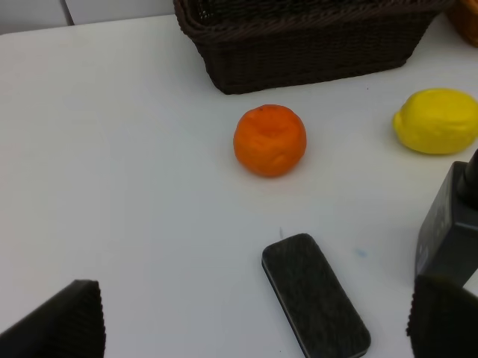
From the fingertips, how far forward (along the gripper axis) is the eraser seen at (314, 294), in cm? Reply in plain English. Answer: Along the gripper's pointing direction, the eraser seen at (314, 294) lies ahead of the fingertips by 22.6 centimetres.
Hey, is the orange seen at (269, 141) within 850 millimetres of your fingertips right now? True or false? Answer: true
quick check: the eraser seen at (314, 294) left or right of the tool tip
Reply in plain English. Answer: Relative to my fingers, the eraser seen at (314, 294) is on my right.
